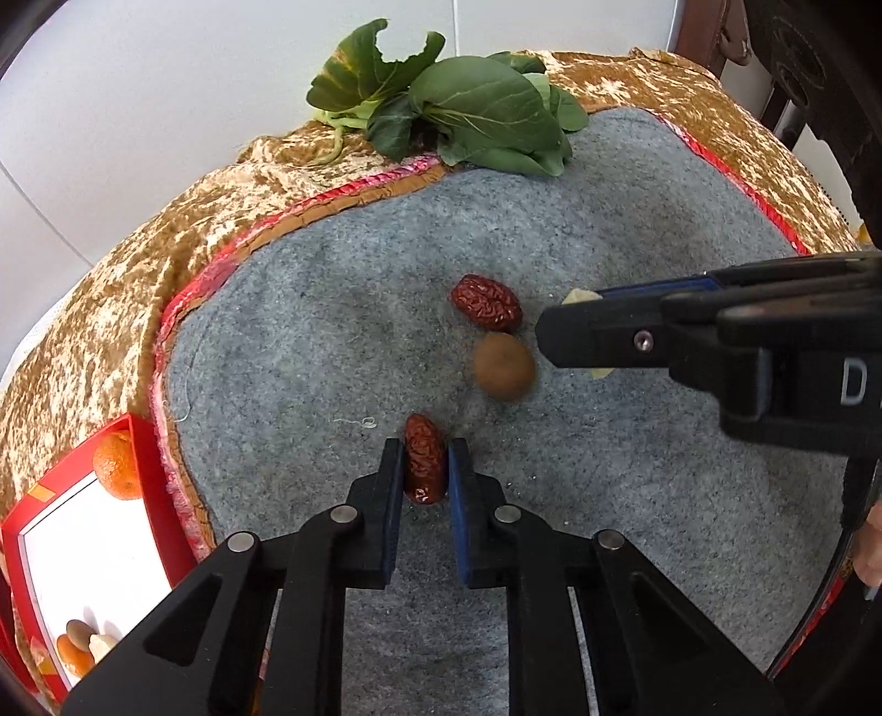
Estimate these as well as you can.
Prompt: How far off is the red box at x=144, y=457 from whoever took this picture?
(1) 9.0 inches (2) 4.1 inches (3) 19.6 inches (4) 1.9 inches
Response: 2

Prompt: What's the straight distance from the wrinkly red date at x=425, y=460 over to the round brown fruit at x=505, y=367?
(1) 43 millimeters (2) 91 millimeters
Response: 1

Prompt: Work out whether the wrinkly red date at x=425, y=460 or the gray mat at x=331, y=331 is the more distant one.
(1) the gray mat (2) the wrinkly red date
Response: 1

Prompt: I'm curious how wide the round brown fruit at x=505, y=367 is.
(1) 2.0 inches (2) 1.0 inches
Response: 2

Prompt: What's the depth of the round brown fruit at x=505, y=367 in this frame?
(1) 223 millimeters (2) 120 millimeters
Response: 2

